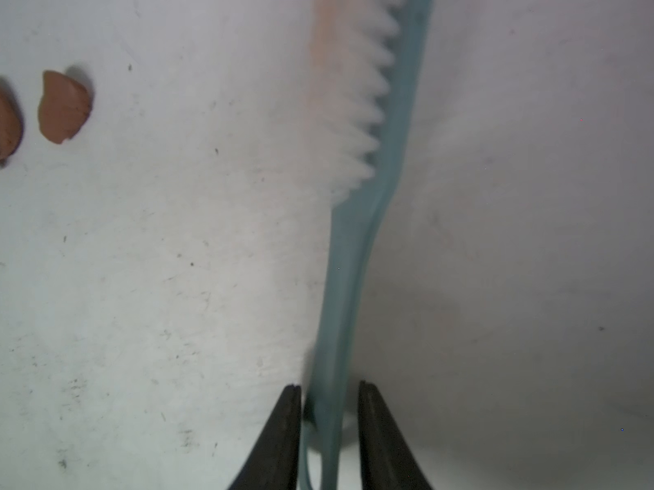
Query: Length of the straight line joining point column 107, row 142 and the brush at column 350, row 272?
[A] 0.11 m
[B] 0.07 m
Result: [A] 0.11 m
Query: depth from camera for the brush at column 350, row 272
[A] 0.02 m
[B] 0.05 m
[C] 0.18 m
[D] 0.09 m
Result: [D] 0.09 m
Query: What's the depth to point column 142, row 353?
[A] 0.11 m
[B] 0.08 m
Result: [A] 0.11 m
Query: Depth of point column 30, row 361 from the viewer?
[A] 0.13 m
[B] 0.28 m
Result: [A] 0.13 m
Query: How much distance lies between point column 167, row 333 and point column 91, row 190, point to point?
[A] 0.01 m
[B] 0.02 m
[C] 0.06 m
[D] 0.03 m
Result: [C] 0.06 m
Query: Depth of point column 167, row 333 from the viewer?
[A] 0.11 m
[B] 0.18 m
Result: [A] 0.11 m
